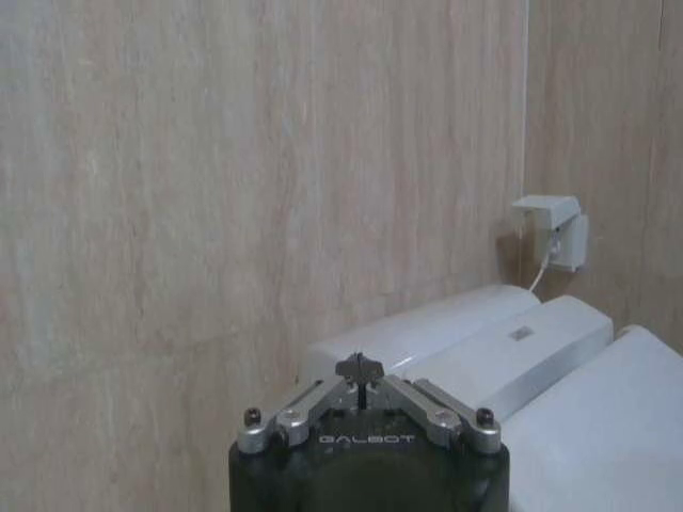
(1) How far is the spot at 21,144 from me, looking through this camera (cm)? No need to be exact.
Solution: Roughly 34 cm from the viewpoint.
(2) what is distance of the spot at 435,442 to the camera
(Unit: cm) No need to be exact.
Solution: Estimated at 13 cm.
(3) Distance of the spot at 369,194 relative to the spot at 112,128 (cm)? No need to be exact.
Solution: That's roughly 37 cm.
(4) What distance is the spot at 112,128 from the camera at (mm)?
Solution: Around 377 mm.
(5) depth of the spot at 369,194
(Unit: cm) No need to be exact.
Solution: The depth is 60 cm.
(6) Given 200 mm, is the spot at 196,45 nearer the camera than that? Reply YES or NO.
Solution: NO
